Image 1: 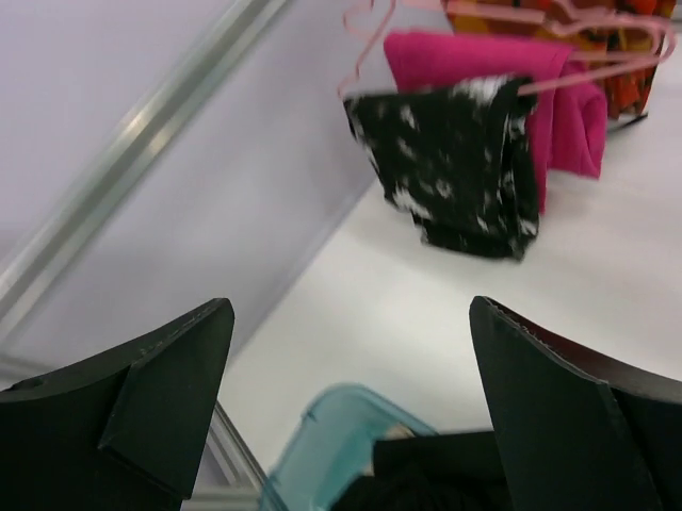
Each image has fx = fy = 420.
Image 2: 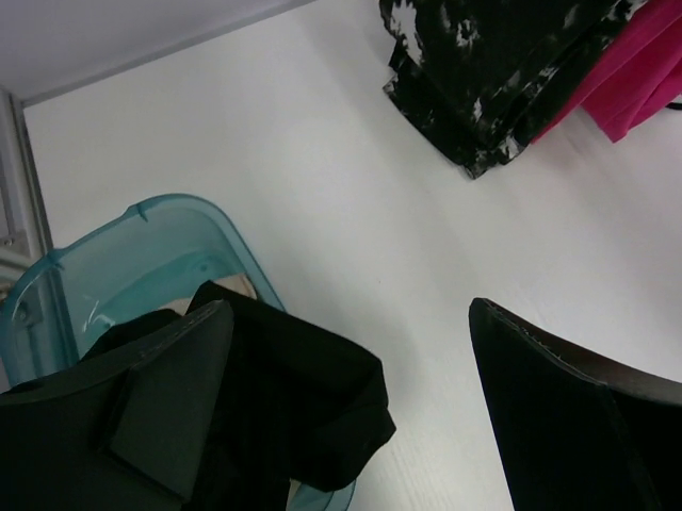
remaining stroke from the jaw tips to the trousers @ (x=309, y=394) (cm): 5.5
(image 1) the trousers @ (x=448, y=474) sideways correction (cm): right: 11.0
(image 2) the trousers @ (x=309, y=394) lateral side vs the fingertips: left
